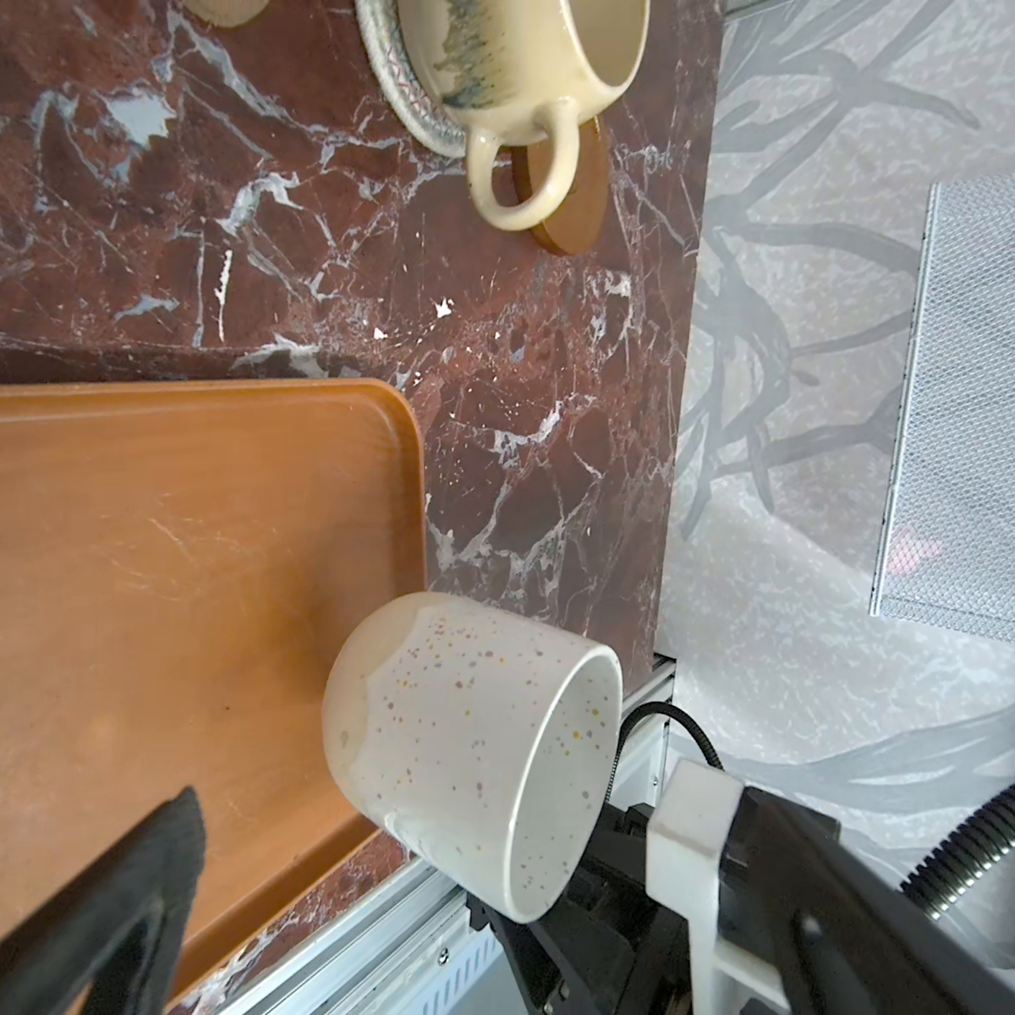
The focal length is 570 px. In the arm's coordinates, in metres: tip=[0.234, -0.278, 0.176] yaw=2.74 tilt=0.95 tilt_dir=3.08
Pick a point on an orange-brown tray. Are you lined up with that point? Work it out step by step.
Orange-brown tray: pixel (17, 604)
Spot straight below the gripper: (77, 609)
Gap right in the picture ≈ -0.014 m
Gap up in the picture ≈ 0.006 m
Picture right, in the arm's axes = (cos(yaw), sin(yaw)) = (cos(2.74), sin(2.74)) = (-0.920, 0.391)
Picture up, in the arm's axes = (-sin(yaw), cos(yaw)) = (-0.391, -0.920)
Move = gap right × picture right + gap up × picture up = -0.014 × (-0.920, 0.391) + 0.006 × (-0.391, -0.920) = (0.011, -0.011) m
Goal = tip + move = (0.234, -0.278) + (0.011, -0.011) = (0.245, -0.289) m
Distance to move = √(0.011² + (-0.011)²) = 0.016 m
Lined up (within 0.02 m)? 0.016 < 0.02, so yes
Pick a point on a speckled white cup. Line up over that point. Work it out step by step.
Speckled white cup: pixel (469, 699)
Spot straight below the gripper: (77, 609)
Gap right in the picture ≈ 0.072 m
Gap up in the picture ≈ -0.027 m
Picture right, in the arm's axes = (cos(yaw), sin(yaw)) = (cos(2.74), sin(2.74)) = (-0.920, 0.391)
Picture up, in the arm's axes = (-sin(yaw), cos(yaw)) = (-0.391, -0.920)
Move = gap right × picture right + gap up × picture up = 0.072 × (-0.920, 0.391) + (-0.027) × (-0.391, -0.920) = (-0.056, 0.053) m
Goal = tip + move = (0.234, -0.278) + (-0.056, 0.053) = (0.178, -0.225) m
Distance to move = √((-0.056)² + 0.053²) = 0.077 m
Lined up before the move (within 0.02 m)? 0.077 ≥ 0.02, so no
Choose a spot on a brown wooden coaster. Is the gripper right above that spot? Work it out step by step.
Brown wooden coaster: pixel (570, 230)
Spot straight below the gripper: (77, 609)
Gap right in the picture ≈ 0.307 m
Gap up in the picture ≈ 0.165 m
Picture right, in the arm's axes = (cos(yaw), sin(yaw)) = (cos(2.74), sin(2.74)) = (-0.920, 0.391)
Picture up, in the arm's axes = (-sin(yaw), cos(yaw)) = (-0.391, -0.920)
Move = gap right × picture right + gap up × picture up = 0.307 × (-0.920, 0.391) + 0.165 × (-0.391, -0.920) = (-0.347, -0.032) m
Goal = tip + move = (0.234, -0.278) + (-0.347, -0.032) = (-0.113, -0.310) m
Distance to move = √((-0.347)² + (-0.032)²) = 0.348 m
Lined up (within 0.02 m)? 0.348 ≥ 0.02, so no
